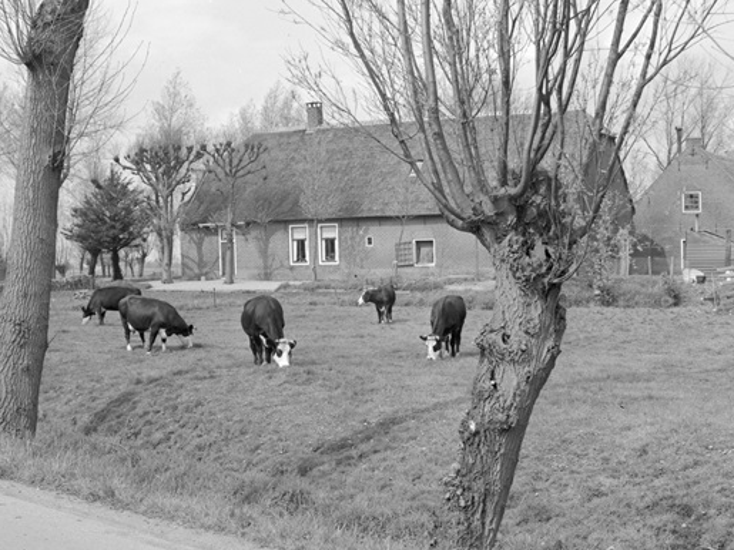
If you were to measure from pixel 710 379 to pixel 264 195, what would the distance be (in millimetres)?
36000

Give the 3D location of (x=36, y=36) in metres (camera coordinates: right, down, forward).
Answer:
(-3.82, -2.76, 10.02)

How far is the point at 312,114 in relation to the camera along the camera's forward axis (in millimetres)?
51217

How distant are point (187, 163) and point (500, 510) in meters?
46.0

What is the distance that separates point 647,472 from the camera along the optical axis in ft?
34.4

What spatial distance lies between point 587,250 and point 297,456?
22.9 feet

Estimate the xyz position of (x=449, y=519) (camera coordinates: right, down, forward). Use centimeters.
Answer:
(65, 192, 691)

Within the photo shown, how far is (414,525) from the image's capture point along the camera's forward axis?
983 cm

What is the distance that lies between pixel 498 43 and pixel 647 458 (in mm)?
6353

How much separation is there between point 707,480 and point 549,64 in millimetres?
6041

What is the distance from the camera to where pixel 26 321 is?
418 inches

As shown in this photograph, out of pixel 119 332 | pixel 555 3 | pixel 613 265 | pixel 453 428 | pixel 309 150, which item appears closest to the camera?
pixel 555 3

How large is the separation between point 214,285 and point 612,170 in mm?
38437

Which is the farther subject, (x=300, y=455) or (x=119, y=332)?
(x=119, y=332)

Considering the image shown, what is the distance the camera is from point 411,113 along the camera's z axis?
698 cm

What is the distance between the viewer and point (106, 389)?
1634 centimetres

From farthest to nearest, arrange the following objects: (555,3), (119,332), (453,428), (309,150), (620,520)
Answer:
(309,150)
(119,332)
(453,428)
(620,520)
(555,3)

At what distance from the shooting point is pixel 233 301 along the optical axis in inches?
1300

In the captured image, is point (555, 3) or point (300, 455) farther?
point (300, 455)

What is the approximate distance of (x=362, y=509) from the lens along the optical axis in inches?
415

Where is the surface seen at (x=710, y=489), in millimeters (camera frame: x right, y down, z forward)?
(3800, 2376, 9872)

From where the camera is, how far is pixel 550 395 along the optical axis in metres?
13.7

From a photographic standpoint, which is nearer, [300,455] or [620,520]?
[620,520]
